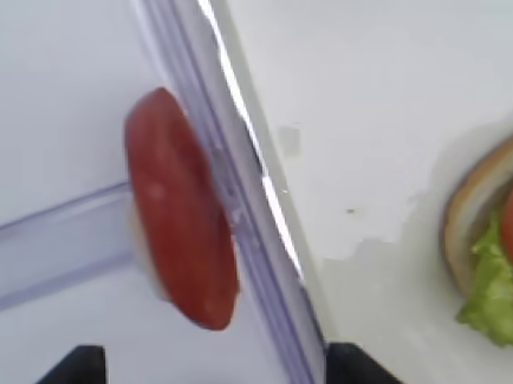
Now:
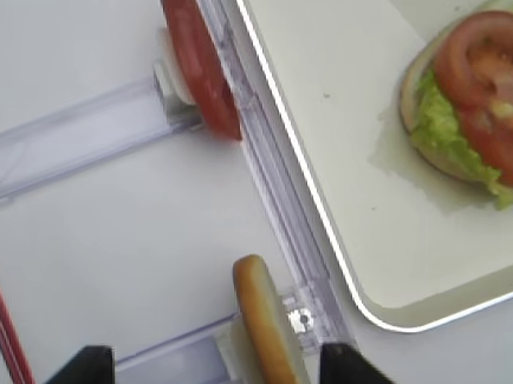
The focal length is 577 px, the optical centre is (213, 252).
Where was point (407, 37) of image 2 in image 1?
[468, 137]
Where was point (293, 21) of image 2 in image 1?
[316, 112]
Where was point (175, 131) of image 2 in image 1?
hidden
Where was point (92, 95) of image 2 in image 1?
[42, 207]
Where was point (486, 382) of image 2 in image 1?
out of view
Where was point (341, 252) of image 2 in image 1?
out of view
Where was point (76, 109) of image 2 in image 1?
[22, 225]
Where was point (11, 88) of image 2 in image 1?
out of view
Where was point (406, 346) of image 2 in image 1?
out of view
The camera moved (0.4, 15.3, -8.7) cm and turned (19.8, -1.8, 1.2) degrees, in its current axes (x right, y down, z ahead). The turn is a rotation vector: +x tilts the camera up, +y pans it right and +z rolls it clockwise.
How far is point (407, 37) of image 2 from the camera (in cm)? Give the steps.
In image 1: (468, 137)
Lens distortion: small
Without the rotation = (468, 137) rotated by (-19.8, 1.8, -1.2) degrees = (487, 333)
Parallax in y = 333 - 37 = 296 px
Pixels from centre = 333 - 252 = 81 px
Depth = (focal length * move down - pixels from centre * move ahead) / parallax = (577 * 15.3 - 81 * (-8.7)) / 296 = (8828.1 - (-704.7)) / 296 = 9532.8 / 296 = 32.2 cm
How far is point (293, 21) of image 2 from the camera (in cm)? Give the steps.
In image 1: (316, 112)
Lens distortion: small
Without the rotation = (316, 112) rotated by (-19.8, 1.8, -1.2) degrees = (332, 312)
Parallax in y = 312 - 21 = 291 px
Pixels from centre = 312 - 252 = 60 px
Depth = (focal length * move down - pixels from centre * move ahead) / parallax = (577 * 15.3 - 60 * (-8.7)) / 291 = (8828.1 - (-522)) / 291 = 9350.1 / 291 = 32.1 cm
